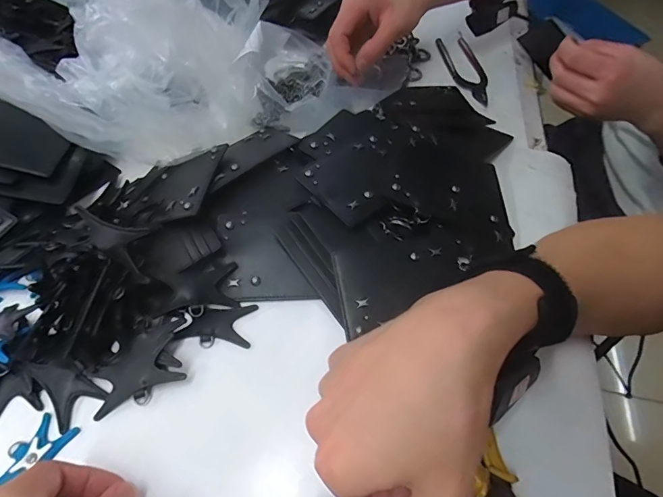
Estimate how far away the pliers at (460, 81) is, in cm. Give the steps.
Edges: (441, 39), (478, 102)
True size across the line of sight ≈ 9.5 cm
Size in pixels = √((478 − 441)² + (102 − 39)²) = 73 px
Focal length ≈ 420 px
Distance from the camera = focal length × true size / size in pixels = 420 × 9.5 / 73 = 54.7 cm
